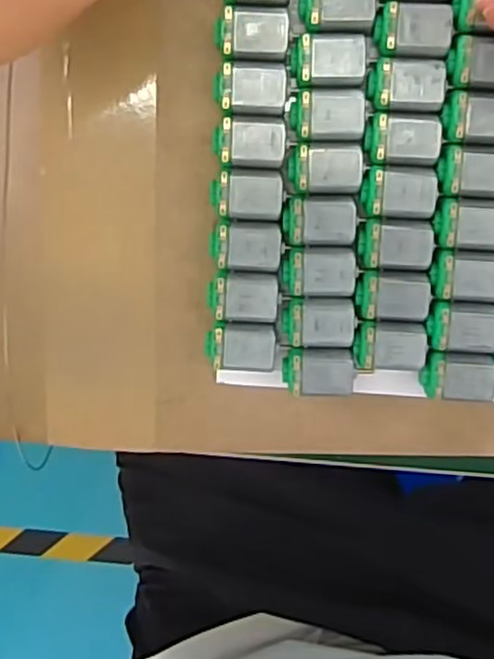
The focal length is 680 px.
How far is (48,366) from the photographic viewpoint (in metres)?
0.279

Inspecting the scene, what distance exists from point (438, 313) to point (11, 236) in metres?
0.169

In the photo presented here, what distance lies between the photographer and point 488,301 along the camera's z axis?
0.253 m

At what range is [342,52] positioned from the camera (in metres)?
0.231

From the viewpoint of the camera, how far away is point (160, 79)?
0.818ft

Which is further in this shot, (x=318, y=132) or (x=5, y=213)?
(x=5, y=213)

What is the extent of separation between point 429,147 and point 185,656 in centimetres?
39.3

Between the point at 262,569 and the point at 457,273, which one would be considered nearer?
the point at 457,273

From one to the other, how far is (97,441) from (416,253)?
14.9 centimetres

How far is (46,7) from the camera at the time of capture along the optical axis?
169 mm

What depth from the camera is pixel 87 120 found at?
0.254m

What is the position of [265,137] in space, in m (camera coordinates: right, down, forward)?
(0.007, -0.071, 0.240)

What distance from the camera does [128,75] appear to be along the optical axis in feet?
0.818

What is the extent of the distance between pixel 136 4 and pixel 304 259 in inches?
4.55

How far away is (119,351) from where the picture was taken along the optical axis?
0.906 feet

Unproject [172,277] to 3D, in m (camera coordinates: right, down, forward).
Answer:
(-0.030, -0.023, 0.269)

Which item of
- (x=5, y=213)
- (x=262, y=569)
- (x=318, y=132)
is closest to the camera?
(x=318, y=132)

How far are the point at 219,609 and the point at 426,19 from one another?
0.382m

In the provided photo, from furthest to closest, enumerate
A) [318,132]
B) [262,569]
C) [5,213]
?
[262,569] → [5,213] → [318,132]

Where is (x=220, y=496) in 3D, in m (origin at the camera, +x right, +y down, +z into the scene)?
(-0.019, 0.110, 0.481)

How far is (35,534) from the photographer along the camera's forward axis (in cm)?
114.4

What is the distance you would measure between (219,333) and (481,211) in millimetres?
108
